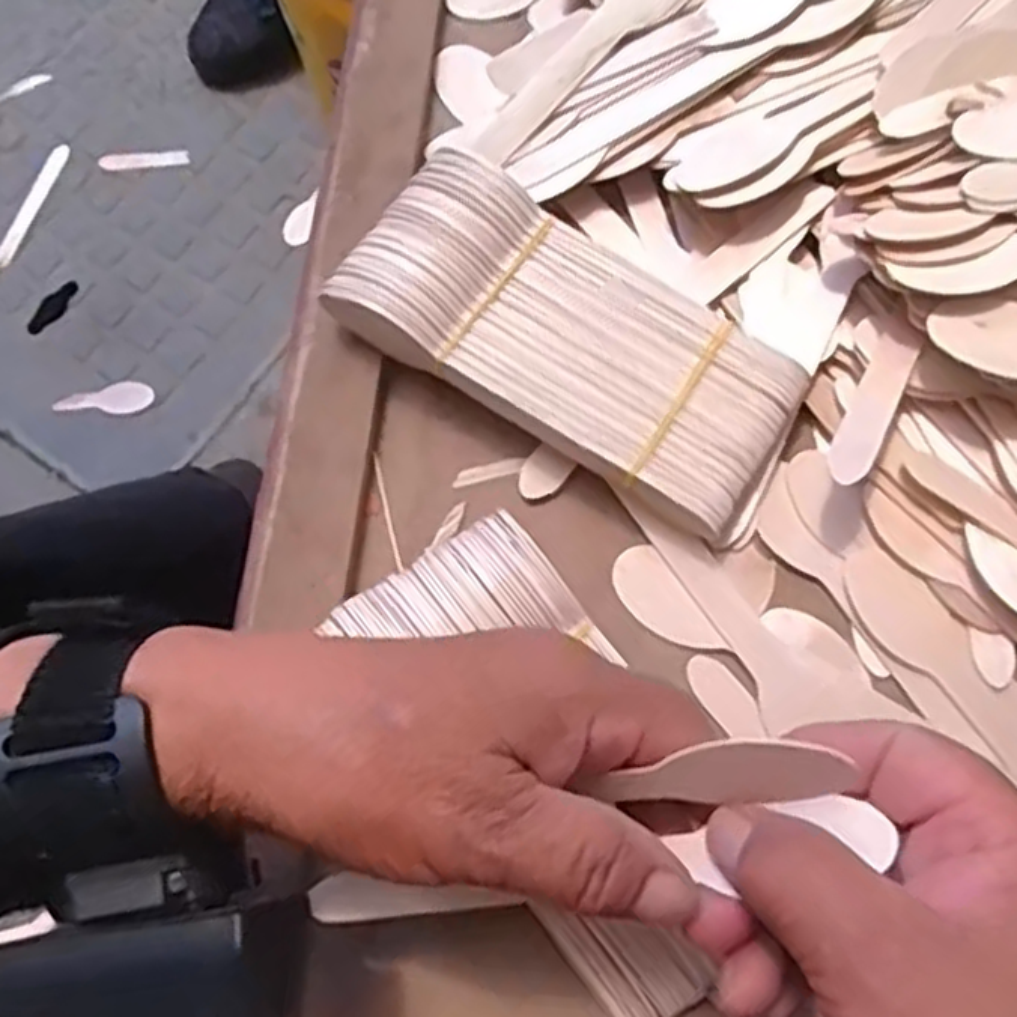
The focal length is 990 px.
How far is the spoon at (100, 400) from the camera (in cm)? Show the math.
Opposite edges: (53, 404), (152, 404)
True span across the line of sight ≈ 8.2 cm
Span in the image = 152 − 53 = 99 px
Depth = focal length × true span ÷ span in the image = 990 × 8.2 ÷ 99 = 82.0 cm
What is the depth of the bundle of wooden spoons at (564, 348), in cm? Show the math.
Opposite edges: (368, 232), (770, 473)
True span across the line of sight ≈ 16.5 cm
Span in the image = √((770 − 368)² + (473 − 232)²) = 469 px
Depth = focal length × true span ÷ span in the image = 990 × 16.5 ÷ 469 = 34.8 cm
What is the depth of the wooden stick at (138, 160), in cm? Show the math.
Opposite edges: (97, 163), (190, 158)
True span across the line of sight ≈ 8.3 cm
Span in the image = √((190 − 97)² + (163 − 158)²) = 93 px
Depth = focal length × true span ÷ span in the image = 990 × 8.3 ÷ 93 = 88.4 cm
